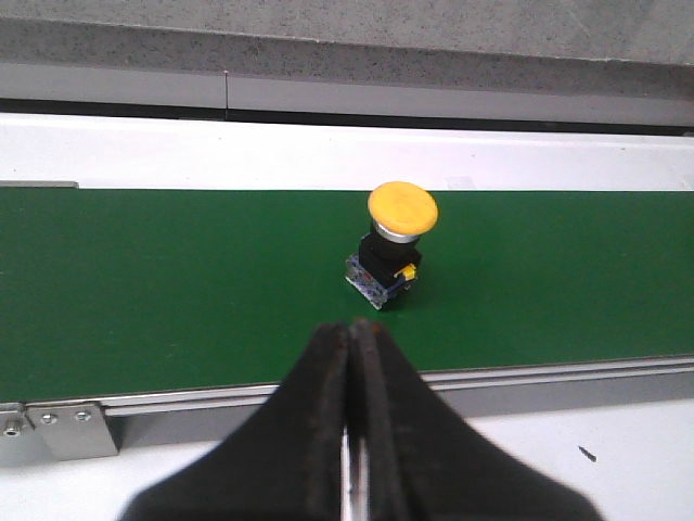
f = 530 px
depth from camera for the surface at [210, 344]
Reply in plain English.

The image puts the surface at [210, 344] at a depth of 292 mm.

Which is closer to where the photo was taken from, the surface at [505, 428] or the surface at [587, 202]? Reply in plain English.

Comparing how far the surface at [505, 428] and the surface at [587, 202] are from the camera, the nearer is the surface at [505, 428].

I need to know if the surface at [52, 497] is closer than 150 mm to the camera.

No

Give me the range from the camera to the surface at [265, 274]. Reply in plain English.

The surface at [265, 274] sits 330 mm from the camera.

Would you say the surface at [607, 436] sits under 600 mm away from the camera?

Yes

Between the surface at [380, 45] and the surface at [52, 497], what's the distance? Reply in plain English.

The surface at [380, 45] and the surface at [52, 497] are 415 mm apart.

